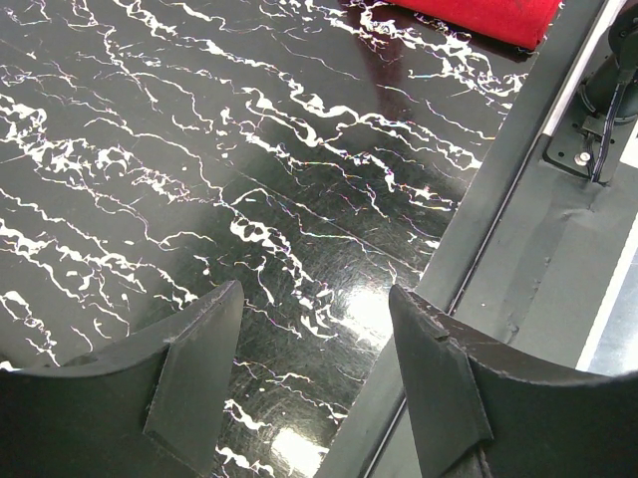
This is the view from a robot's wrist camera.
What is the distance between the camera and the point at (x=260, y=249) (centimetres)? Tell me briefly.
From the lens, the point at (x=260, y=249) is about 41.3 cm away.

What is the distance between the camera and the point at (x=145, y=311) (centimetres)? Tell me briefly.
From the lens, the point at (x=145, y=311) is about 40.2 cm away.

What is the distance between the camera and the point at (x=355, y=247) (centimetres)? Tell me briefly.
From the lens, the point at (x=355, y=247) is about 40.7 cm away.

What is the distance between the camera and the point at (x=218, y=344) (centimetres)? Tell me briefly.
From the lens, the point at (x=218, y=344) is about 11.6 cm away.

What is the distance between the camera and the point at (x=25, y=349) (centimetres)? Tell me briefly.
From the lens, the point at (x=25, y=349) is about 39.9 cm away.

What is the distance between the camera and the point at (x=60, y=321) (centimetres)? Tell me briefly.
From the lens, the point at (x=60, y=321) is about 40.5 cm away.

